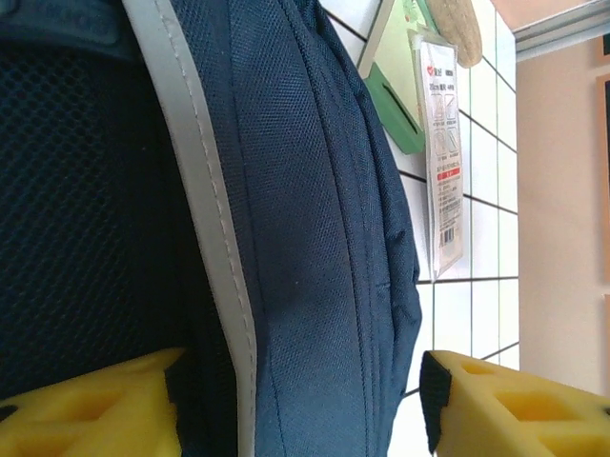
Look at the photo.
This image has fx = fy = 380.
The distance from the camera to the spot at pixel (423,82) is 0.337 m.
The distance between the camera and the spot at pixel (425,261) comes out to 0.369 m.
Measured from the camera, the spot at pixel (406,182) is 0.350 m away.
Between the spot at pixel (493,399) and the spot at pixel (307,164), the one closer to the camera is the spot at pixel (493,399).
Measured from the camera, the spot at pixel (239,123) is 0.090 m away.
By my estimate, the spot at pixel (132,254) is 0.084 m from the camera.
The spot at pixel (132,254) lies at a distance from the spot at pixel (425,261) of about 0.327 m.
